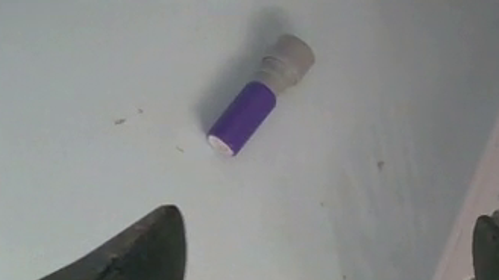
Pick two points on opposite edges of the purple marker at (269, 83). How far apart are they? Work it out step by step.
Actual span ≈ 5.7 cm
Edges: (214, 149), (303, 43)
Span in pixels = sqrt((303 - 214)^2 + (149 - 43)^2) = 138 px
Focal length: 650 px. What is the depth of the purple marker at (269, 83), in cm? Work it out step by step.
Depth = focal length * actual span / span in pixels = 650 * 5.7 / 138 = 26.8 cm
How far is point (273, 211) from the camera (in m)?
0.265
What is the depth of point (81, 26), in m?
0.236
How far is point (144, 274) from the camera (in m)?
0.119
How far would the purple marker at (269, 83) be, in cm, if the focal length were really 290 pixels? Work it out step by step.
Depth = focal length * actual span / span in pixels = 290 * 5.7 / 138 = 12.0 cm
